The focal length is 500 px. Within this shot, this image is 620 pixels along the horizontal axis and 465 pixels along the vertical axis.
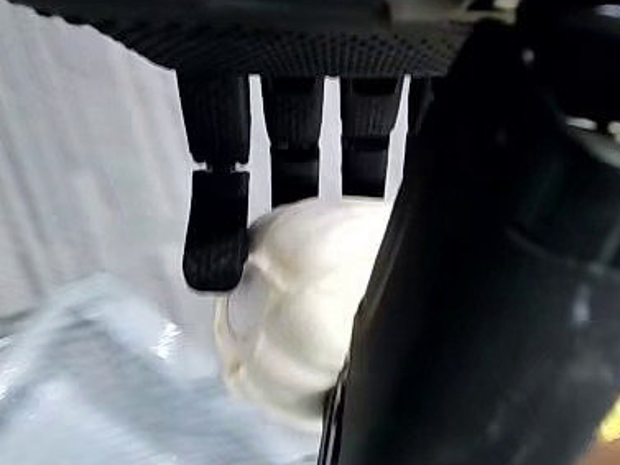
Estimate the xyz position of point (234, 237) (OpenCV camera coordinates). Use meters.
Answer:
(-0.022, 0.001, 0.149)

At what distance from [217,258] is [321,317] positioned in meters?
0.038

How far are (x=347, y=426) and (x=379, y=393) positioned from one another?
0.013 meters

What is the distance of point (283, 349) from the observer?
0.133 metres

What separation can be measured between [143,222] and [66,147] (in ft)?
0.549

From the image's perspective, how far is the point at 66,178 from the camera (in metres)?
0.754

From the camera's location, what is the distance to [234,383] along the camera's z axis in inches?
5.82

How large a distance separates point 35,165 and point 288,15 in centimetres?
76.2

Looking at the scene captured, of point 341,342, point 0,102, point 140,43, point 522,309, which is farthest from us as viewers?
point 0,102

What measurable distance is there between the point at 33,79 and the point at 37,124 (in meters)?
0.063

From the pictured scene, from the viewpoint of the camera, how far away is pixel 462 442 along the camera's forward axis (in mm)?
63

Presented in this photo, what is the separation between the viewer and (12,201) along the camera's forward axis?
69.7cm

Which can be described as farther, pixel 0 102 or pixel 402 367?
pixel 0 102

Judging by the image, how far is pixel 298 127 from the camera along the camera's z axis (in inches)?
6.41

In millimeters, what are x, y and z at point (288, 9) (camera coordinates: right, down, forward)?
(-2, -27, 60)

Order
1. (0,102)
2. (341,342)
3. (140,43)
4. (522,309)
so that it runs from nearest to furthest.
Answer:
(522,309)
(140,43)
(341,342)
(0,102)

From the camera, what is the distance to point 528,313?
0.164 feet

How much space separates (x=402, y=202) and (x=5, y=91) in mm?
781

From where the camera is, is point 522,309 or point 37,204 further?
point 37,204

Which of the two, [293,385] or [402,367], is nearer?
[402,367]

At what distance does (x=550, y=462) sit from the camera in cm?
6.4

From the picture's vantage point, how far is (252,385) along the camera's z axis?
0.463 feet

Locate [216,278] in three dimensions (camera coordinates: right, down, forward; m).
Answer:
(-0.027, 0.013, 0.149)
